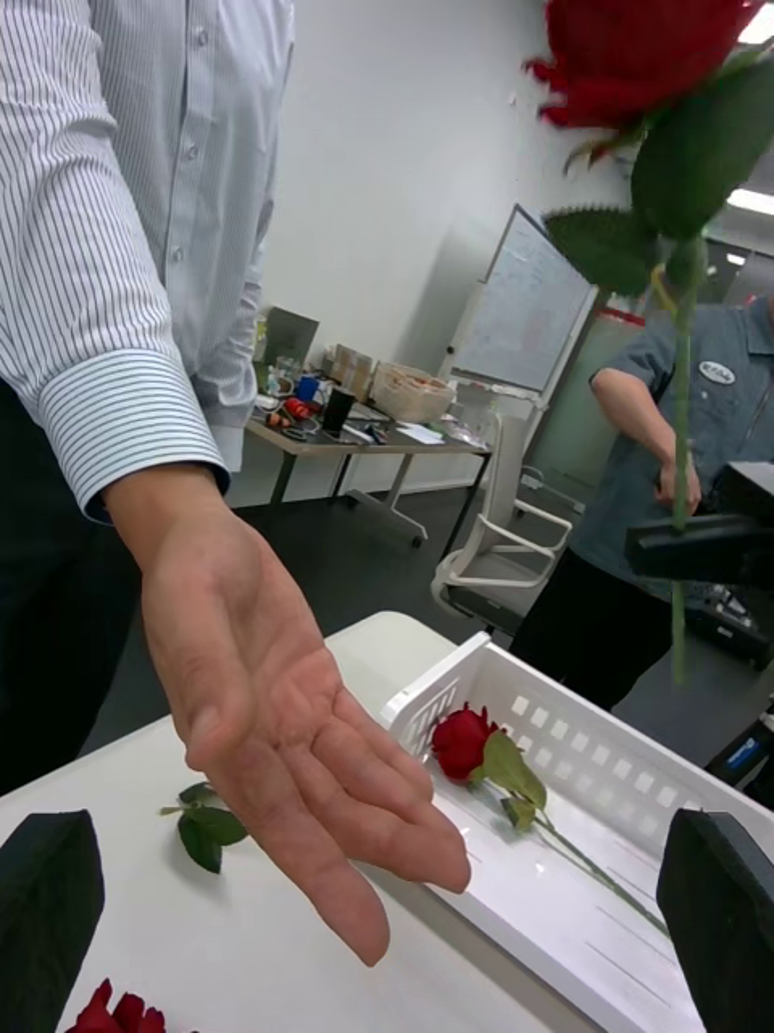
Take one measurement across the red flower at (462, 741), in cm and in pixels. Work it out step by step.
Physical size: about 6.9 cm
Endpoints: (440, 764), (487, 717)
Apparent size = sqrt((487 - 440)^2 + (764 - 717)^2) = 66 px
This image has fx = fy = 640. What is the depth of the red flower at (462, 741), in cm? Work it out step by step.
Distance from the camera = focal length * physical size / apparent size = 640 * 6.9 / 66 = 66.9 cm
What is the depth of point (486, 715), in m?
0.683
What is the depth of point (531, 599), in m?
1.987
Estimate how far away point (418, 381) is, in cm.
289.9
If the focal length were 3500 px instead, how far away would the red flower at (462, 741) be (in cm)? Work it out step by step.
Distance from the camera = focal length * physical size / apparent size = 3500 * 6.9 / 66 = 365.9 cm
